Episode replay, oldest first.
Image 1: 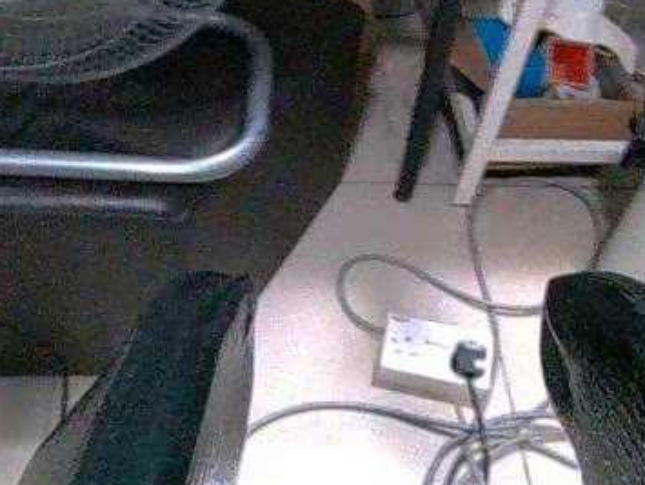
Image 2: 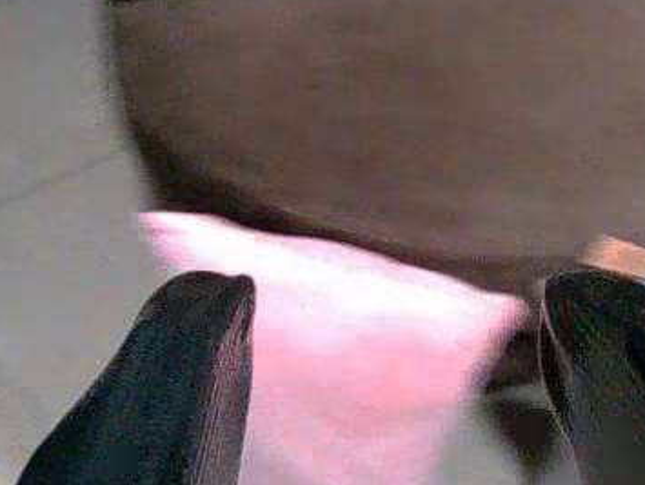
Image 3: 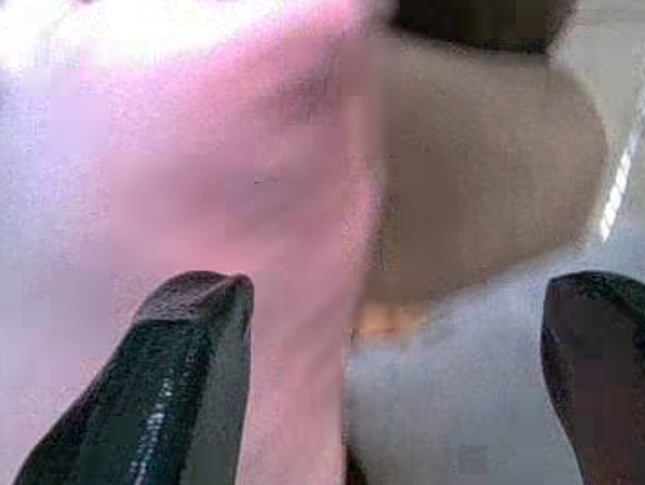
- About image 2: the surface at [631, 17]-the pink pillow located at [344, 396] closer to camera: the pink pillow located at [344, 396]
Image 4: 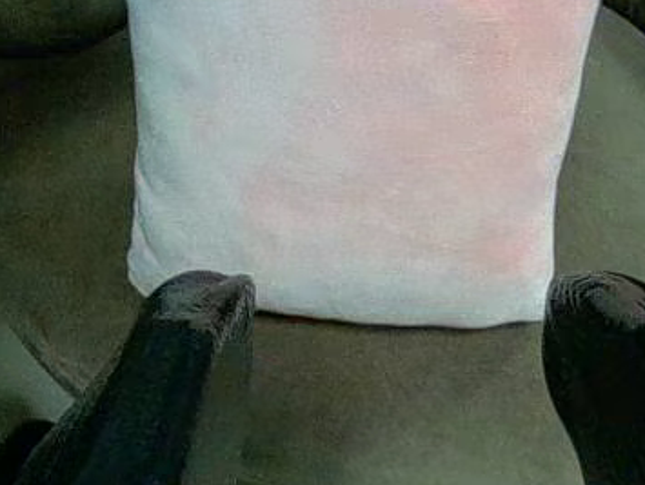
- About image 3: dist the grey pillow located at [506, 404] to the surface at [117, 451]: 18.1 in
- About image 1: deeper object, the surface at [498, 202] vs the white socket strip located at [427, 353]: the surface at [498, 202]
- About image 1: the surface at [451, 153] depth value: 42.2 in
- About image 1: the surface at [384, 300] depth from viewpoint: 36.1 in
